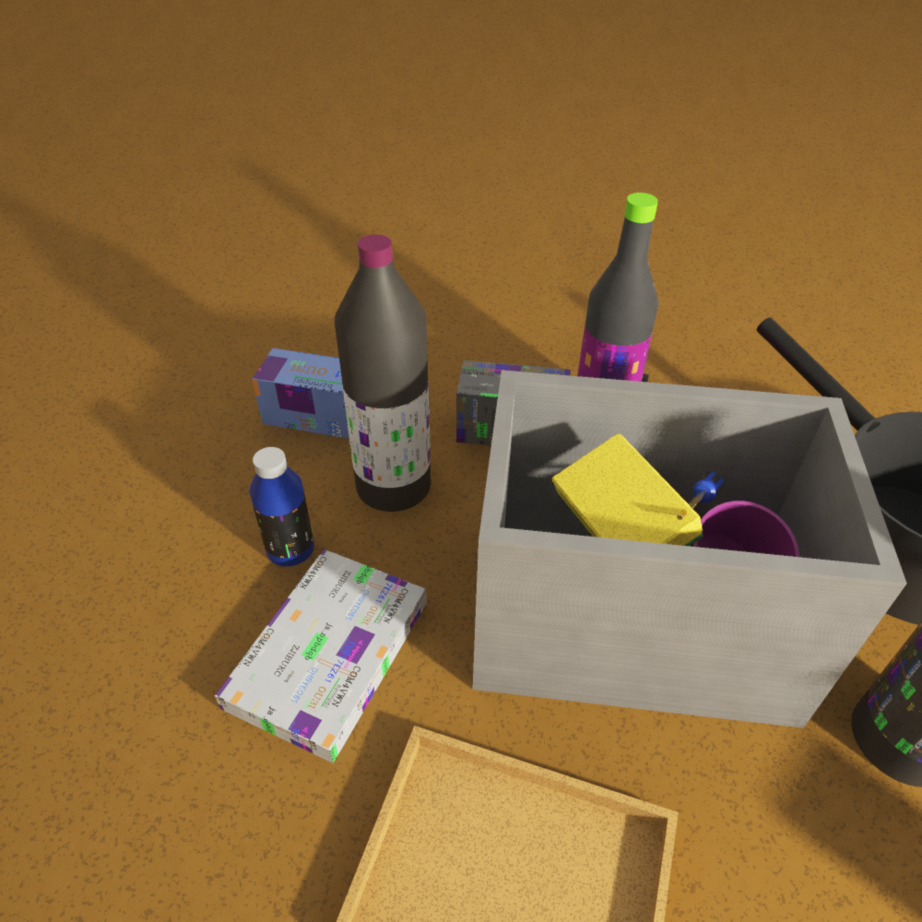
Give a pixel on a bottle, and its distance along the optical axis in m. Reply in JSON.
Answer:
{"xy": [280, 509], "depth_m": 0.746}

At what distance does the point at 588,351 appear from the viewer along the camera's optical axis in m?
0.870

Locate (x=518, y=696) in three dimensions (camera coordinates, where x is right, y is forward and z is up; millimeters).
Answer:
(53, 707, -218)

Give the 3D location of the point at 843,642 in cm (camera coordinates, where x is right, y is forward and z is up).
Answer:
(29.5, 58.9, -14.0)

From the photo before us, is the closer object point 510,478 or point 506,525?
point 510,478

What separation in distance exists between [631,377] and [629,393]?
20.5cm

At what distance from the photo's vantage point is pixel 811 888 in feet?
1.952

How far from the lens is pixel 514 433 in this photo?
73.0 cm

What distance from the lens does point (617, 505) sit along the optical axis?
628 millimetres

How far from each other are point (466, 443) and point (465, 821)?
0.450 meters

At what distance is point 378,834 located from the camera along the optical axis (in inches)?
23.58

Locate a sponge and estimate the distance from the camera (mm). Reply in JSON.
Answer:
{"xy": [625, 497], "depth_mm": 629}

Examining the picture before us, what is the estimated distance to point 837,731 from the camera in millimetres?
685

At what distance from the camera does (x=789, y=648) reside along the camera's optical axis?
60.4 centimetres

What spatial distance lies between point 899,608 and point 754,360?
421 mm

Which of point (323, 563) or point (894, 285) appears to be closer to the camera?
point (323, 563)

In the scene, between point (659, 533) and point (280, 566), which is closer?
point (659, 533)

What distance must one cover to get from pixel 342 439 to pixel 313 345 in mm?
203

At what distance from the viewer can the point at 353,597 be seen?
750 millimetres
